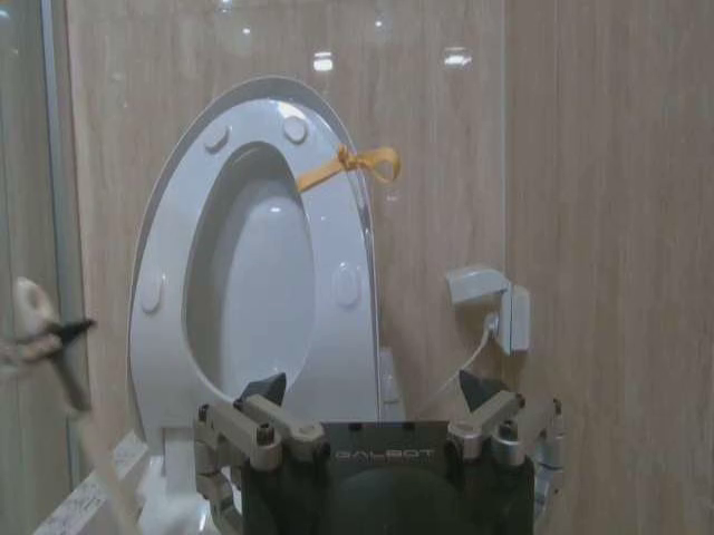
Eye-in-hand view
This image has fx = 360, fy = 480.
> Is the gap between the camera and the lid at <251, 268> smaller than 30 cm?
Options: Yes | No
No
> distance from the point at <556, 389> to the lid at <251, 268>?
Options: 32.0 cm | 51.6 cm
51.6 cm
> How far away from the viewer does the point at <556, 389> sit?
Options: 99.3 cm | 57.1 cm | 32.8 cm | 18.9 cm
57.1 cm
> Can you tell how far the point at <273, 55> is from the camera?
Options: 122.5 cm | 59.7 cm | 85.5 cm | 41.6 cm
85.5 cm
